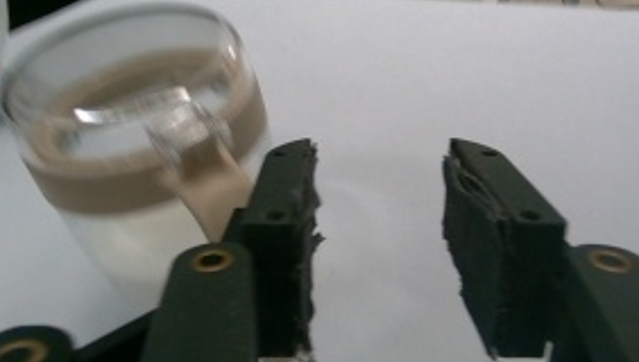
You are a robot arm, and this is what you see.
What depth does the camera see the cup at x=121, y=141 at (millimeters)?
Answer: Roughly 149 mm.
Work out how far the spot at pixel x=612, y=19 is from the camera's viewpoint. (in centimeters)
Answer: Somewhere near 36.1 cm.
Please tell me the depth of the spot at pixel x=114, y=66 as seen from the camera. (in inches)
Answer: I'd say 7.6 in.
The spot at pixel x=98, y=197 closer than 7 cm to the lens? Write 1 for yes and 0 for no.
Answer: 0
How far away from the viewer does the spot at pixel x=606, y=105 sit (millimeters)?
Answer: Roughly 280 mm from the viewpoint.
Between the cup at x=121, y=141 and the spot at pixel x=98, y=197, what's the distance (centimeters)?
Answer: It comes to 1.8 cm.
